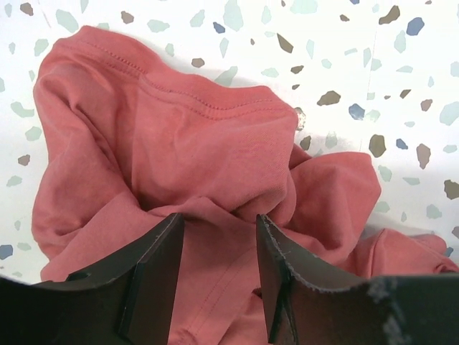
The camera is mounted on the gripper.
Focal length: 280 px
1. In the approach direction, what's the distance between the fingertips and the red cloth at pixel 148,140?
Roughly 6.4 centimeters.
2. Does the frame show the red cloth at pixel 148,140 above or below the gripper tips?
Above.
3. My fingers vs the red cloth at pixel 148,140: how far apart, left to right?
5.0 centimeters left.
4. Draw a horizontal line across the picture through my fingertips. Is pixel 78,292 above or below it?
Below.
